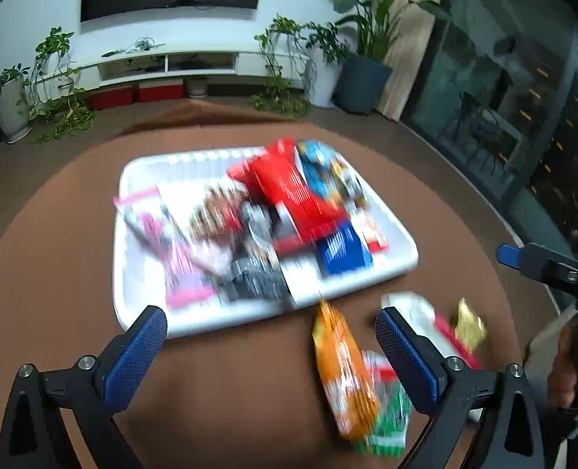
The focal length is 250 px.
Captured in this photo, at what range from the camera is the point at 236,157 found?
0.341 meters

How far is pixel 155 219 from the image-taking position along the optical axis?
226 millimetres

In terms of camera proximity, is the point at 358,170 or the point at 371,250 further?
the point at 358,170

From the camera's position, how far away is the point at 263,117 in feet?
1.632

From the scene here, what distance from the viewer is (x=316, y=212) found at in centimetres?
23.5

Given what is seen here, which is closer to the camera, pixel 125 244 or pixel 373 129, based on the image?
pixel 125 244

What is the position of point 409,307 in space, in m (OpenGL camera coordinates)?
(0.118, -0.070, -0.222)

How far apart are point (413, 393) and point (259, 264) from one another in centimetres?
15.6

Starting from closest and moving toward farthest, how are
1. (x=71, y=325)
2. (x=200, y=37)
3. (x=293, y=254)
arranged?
(x=71, y=325)
(x=293, y=254)
(x=200, y=37)

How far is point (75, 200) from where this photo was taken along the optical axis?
258mm

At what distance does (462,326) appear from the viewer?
250 millimetres

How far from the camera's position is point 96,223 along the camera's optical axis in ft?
0.807

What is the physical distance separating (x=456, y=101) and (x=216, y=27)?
2.672 m

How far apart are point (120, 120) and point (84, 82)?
0.483 metres

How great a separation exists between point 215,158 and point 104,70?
84.38 inches

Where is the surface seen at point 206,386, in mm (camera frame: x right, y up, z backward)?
(-64, -123, -171)

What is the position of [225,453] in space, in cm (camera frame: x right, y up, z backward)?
(-4.5, -16.7, -13.6)

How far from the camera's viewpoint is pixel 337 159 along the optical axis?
294 mm

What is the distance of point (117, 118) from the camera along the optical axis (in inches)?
57.86

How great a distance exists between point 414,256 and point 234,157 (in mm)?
268

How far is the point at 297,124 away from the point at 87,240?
1.534 feet

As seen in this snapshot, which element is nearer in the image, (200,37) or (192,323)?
(192,323)

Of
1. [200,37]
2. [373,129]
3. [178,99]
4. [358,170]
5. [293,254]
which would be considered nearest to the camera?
[293,254]
